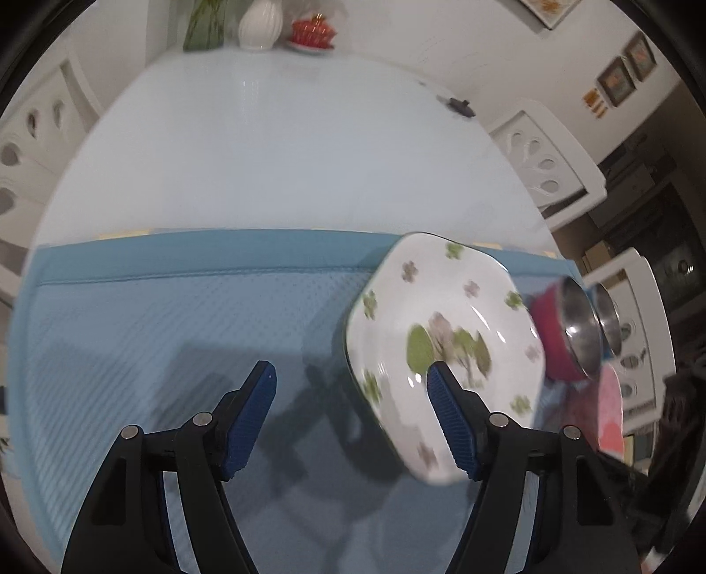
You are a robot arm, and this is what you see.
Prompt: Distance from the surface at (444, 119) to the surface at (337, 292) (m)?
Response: 0.478 m.

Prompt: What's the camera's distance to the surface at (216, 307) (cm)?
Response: 15.3 cm.

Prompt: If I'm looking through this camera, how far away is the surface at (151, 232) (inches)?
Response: 6.0 in.

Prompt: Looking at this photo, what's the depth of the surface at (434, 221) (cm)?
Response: 27.0 cm.

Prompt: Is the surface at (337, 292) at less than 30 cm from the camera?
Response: Yes.

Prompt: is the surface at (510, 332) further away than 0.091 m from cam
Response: Yes.

